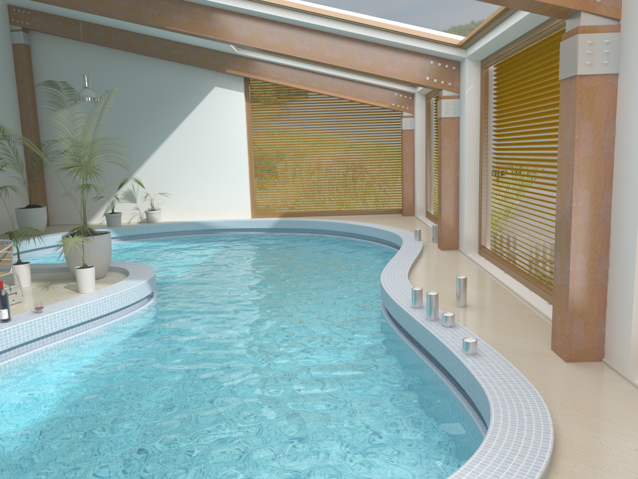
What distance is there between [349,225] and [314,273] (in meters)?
3.70

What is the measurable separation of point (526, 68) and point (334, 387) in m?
5.08

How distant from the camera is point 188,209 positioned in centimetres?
1467

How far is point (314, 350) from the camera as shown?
5.55 meters

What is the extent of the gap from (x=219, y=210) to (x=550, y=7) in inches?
454

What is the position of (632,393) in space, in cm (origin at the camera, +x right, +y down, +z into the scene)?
(215, 106, 379)

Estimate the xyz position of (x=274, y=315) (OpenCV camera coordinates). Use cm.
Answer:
(-55, 94, 677)

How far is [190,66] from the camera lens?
14.1 m

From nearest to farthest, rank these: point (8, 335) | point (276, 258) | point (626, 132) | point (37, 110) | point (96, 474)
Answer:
point (96, 474)
point (626, 132)
point (8, 335)
point (276, 258)
point (37, 110)

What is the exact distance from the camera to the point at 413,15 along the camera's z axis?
19.1 m

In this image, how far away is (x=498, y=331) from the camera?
5151 mm

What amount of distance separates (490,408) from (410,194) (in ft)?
36.0

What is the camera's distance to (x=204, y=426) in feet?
13.3

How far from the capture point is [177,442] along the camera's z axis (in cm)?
384

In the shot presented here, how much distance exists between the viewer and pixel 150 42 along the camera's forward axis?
540 inches

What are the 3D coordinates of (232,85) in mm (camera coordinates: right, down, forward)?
(-2208, -3946, 14139)

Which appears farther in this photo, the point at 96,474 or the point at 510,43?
the point at 510,43

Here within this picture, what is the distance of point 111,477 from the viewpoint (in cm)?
345

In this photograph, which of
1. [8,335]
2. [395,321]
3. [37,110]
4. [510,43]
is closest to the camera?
[8,335]

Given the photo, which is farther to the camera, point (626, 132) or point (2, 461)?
point (626, 132)

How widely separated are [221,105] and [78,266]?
7.57 m

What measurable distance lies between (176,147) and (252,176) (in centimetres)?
210
